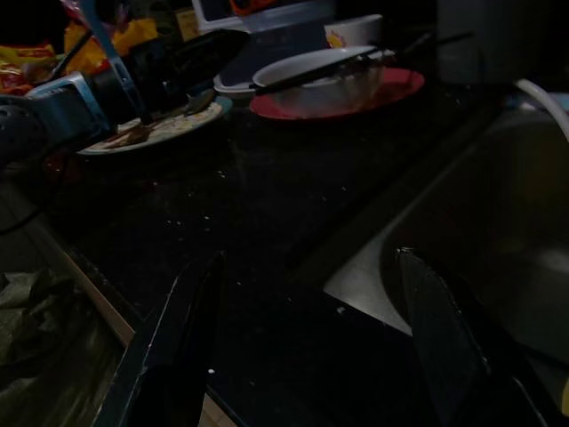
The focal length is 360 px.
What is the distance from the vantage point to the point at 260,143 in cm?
39.8

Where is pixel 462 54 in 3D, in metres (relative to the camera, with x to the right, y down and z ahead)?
(0.186, -0.155, 0.361)

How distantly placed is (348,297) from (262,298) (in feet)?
0.150

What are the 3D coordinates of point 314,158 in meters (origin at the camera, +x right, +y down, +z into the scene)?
(0.032, -0.045, 0.334)

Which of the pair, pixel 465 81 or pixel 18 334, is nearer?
pixel 465 81

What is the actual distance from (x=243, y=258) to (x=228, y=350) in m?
0.071

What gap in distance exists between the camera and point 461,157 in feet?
1.040

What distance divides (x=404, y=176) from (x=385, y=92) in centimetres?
14.4

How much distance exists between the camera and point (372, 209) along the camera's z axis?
259 millimetres

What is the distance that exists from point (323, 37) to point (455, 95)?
236mm

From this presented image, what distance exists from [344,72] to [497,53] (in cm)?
15.5

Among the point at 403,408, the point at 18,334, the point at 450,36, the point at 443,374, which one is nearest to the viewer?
the point at 443,374

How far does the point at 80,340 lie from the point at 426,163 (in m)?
1.063

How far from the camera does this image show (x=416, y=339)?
0.095m

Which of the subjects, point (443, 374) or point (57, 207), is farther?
point (57, 207)

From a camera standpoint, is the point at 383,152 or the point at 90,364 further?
the point at 90,364

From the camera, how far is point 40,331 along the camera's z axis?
3.000ft

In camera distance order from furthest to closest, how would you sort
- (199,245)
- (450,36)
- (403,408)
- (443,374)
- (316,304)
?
(450,36)
(199,245)
(316,304)
(403,408)
(443,374)

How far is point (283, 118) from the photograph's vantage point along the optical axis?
394 millimetres

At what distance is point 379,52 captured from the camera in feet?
1.169

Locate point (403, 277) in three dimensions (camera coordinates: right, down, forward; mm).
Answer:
(37, 21, 108)

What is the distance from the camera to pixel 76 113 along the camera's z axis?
0.312 m

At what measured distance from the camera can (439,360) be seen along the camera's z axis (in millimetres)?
81
